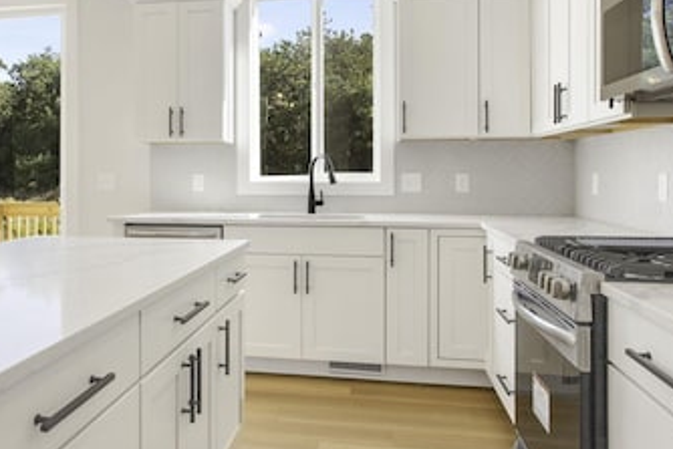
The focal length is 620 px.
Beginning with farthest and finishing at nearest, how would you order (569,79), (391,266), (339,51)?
1. (339,51)
2. (391,266)
3. (569,79)

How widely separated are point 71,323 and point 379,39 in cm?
340

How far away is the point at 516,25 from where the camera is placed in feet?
11.9

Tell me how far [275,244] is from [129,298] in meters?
2.24

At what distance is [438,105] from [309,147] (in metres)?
0.95

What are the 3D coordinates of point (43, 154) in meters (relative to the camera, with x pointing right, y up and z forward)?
(-2.27, 0.54, 4.46)

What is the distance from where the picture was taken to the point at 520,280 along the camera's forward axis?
2.37 meters

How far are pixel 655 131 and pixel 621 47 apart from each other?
3.10ft

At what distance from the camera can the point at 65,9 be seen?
13.9 feet

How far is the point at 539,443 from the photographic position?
215 centimetres

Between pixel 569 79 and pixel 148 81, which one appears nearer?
pixel 569 79

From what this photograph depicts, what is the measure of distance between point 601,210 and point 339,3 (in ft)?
6.85

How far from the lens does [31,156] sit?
4472 mm

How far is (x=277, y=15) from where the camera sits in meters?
4.20

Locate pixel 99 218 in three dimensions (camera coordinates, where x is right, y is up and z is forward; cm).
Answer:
(-176, 4, 439)

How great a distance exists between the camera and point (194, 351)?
6.07 feet

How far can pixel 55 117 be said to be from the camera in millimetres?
4423

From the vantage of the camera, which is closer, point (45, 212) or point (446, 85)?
point (446, 85)

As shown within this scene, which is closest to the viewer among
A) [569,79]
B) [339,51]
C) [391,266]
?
[569,79]

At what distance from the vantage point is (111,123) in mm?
4292

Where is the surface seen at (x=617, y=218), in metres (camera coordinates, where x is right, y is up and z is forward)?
(1.40, 0.05, 3.39)

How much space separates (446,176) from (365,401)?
155cm

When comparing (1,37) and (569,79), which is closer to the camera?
(569,79)
